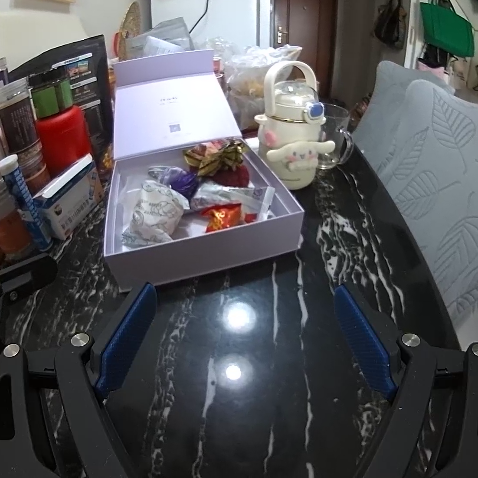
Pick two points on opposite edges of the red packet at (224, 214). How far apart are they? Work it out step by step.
Real size ≈ 4.4 cm
Edges: (207, 219), (242, 211)
Size in the image = √((242 − 207)² + (219 − 211)²) = 36 px
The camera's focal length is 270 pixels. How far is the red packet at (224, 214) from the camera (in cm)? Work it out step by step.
Depth = focal length × real size ÷ size in the image = 270 × 4.4 ÷ 36 = 33.0 cm
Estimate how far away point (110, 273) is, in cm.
28.9
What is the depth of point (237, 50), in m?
0.785
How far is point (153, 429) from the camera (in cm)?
15.6
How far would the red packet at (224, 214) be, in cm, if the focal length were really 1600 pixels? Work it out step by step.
Depth = focal length × real size ÷ size in the image = 1600 × 4.4 ÷ 36 = 195.6 cm
